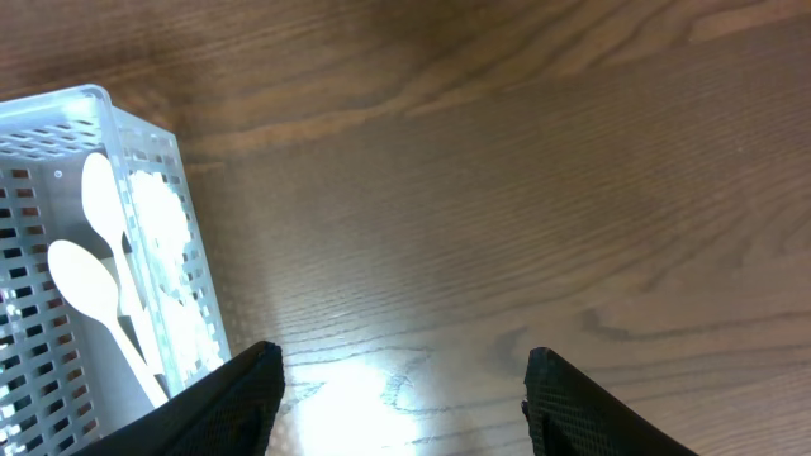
(1) Must the end effector translate rightward to align with the spoon located at (x=85, y=284)?
Solution: no
